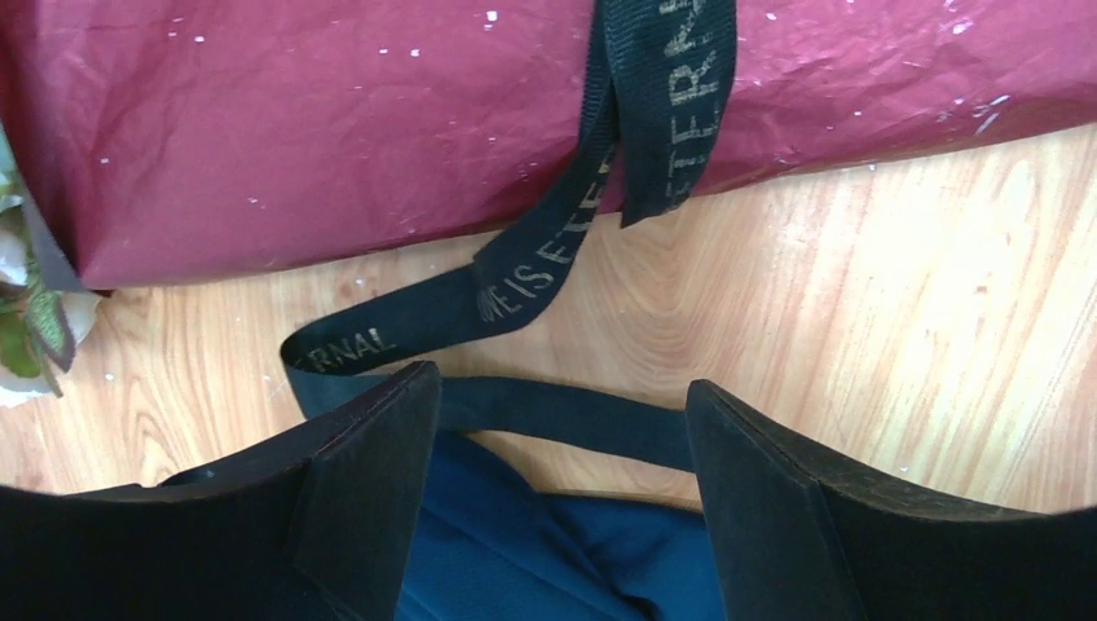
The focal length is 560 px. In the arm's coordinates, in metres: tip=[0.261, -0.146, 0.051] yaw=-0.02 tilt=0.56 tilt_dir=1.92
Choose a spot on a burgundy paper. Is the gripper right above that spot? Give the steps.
Burgundy paper: pixel (252, 136)
Spot straight below the gripper: (584, 332)
Error right in the image ≈ -0.069 m
Error up in the image ≈ 0.063 m
Image right, in the arm's axes = (cos(yaw), sin(yaw)) = (cos(-0.02), sin(-0.02)) = (1.000, -0.020)
Image up, in the arm's axes = (-sin(yaw), cos(yaw)) = (0.020, 1.000)
Move = error right * image right + error up * image up = -0.069 * (1.000, -0.020) + 0.063 * (0.020, 1.000) = (-0.068, 0.064) m
Goal = tip + move = (0.261, -0.146) + (-0.068, 0.064) = (0.193, -0.082) m
Distance to move = sqrt((-0.068)^2 + 0.064^2) = 0.093 m
Lined up (within 0.02 m)? 0.093 >= 0.02, so no
